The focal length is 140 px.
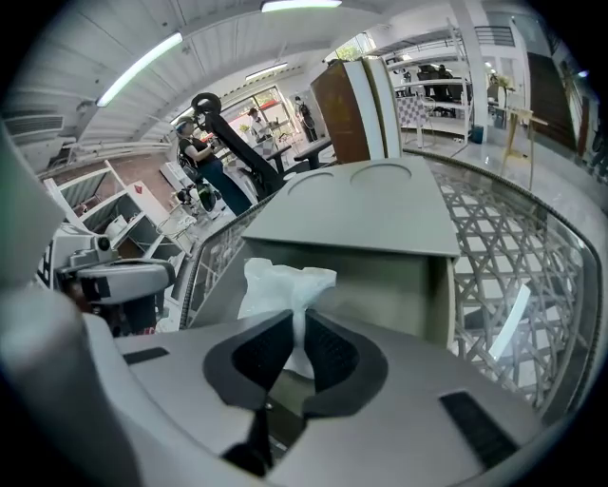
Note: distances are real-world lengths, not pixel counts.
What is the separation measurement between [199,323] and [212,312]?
23 millimetres

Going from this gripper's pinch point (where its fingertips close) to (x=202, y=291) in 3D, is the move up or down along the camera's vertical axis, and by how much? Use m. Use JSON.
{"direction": "down", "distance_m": 0.047}

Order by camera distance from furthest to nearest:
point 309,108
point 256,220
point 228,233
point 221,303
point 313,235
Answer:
1. point 309,108
2. point 228,233
3. point 256,220
4. point 221,303
5. point 313,235

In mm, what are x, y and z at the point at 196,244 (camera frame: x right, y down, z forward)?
(-1957, 81, 2282)

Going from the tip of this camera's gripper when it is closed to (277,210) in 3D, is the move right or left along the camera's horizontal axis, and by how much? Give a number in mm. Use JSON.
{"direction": "left", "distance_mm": 30}

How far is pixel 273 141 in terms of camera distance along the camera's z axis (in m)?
1.296

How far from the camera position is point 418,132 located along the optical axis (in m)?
1.429

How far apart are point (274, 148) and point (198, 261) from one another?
1.435 m

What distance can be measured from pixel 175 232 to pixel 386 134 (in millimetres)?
2516

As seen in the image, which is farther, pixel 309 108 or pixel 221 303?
pixel 309 108

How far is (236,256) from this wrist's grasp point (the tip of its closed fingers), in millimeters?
125

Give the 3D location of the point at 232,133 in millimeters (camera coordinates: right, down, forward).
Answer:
(-305, -463, 500)

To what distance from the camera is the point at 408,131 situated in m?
2.108

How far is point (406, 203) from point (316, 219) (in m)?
0.094

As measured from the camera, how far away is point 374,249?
0.106 metres

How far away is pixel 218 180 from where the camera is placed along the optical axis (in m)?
1.597

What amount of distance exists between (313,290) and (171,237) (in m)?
2.483

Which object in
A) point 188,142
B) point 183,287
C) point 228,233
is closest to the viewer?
point 228,233

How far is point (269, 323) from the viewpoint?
0.263 ft

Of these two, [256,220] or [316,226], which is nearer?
[316,226]

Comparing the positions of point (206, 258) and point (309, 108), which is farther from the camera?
point (309, 108)

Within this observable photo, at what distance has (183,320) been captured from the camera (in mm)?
192

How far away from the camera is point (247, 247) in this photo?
0.203 metres

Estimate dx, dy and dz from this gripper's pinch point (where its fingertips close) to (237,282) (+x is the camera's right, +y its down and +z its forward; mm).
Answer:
(-86, 6, 82)

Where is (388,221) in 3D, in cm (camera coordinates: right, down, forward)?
(7.5, -1.7, 11.5)

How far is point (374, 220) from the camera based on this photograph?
122mm

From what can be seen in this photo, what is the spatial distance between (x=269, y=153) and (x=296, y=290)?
158.6 centimetres
